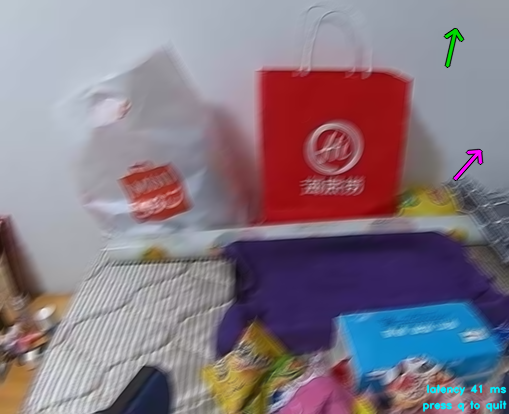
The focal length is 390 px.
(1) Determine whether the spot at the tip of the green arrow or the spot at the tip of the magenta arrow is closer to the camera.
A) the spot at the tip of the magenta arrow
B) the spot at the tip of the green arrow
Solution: B
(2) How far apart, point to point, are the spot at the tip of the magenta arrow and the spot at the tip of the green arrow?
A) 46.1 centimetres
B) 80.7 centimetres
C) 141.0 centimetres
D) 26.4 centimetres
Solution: D
